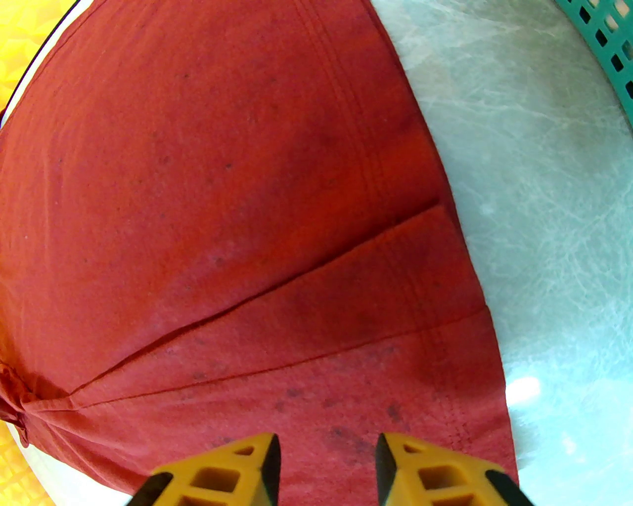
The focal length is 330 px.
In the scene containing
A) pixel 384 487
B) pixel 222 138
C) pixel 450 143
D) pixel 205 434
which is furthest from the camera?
pixel 205 434

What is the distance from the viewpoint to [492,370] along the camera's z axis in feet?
0.334

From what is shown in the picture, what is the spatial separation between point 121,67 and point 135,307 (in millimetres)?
128

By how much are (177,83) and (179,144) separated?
0.030 meters

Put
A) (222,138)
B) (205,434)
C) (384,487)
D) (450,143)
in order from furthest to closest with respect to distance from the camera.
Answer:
(205,434) > (222,138) > (450,143) > (384,487)

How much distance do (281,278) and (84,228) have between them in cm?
12.5

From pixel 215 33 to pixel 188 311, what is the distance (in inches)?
4.84

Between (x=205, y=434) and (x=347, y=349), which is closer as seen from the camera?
(x=347, y=349)

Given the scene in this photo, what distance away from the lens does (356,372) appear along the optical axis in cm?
11.7

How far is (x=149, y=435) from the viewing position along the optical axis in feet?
0.533

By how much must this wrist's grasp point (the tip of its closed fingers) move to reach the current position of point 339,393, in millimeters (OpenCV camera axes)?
(7, -2, 29)

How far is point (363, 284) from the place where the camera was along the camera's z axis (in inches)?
4.35

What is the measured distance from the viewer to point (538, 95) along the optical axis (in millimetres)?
82

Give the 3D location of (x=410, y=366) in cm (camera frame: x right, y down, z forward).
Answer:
(3.4, 3.4, 11.1)

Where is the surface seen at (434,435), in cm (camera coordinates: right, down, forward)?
(4.6, 6.5, 11.1)

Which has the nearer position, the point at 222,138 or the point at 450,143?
the point at 450,143

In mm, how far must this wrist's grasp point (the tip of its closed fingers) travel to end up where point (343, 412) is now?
32

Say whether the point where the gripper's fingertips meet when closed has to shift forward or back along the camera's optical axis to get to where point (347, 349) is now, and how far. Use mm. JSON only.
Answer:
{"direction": "forward", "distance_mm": 26}

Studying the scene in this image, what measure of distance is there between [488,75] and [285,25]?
0.260 ft

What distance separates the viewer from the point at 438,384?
0.355 feet

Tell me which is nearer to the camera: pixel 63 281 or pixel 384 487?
pixel 384 487

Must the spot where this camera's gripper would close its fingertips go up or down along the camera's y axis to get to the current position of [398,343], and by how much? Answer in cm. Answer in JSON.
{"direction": "up", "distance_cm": 2.3}

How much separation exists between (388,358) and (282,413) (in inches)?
1.98

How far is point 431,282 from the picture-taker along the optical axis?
0.342ft

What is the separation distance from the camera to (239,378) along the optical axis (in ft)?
0.426

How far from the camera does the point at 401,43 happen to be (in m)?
0.094

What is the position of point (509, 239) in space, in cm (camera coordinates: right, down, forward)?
(6.4, -1.0, 9.5)
